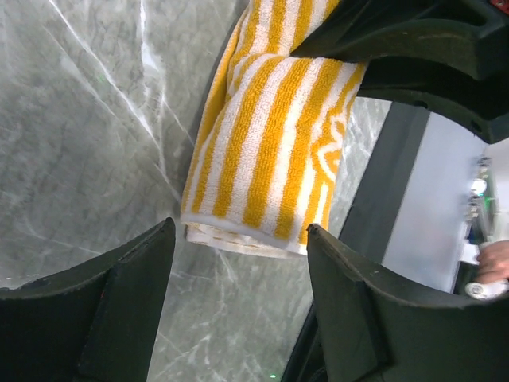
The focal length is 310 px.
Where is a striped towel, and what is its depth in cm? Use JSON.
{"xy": [260, 182], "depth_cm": 15.7}
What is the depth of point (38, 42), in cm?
14.3
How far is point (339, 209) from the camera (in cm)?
34.5
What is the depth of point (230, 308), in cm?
24.6
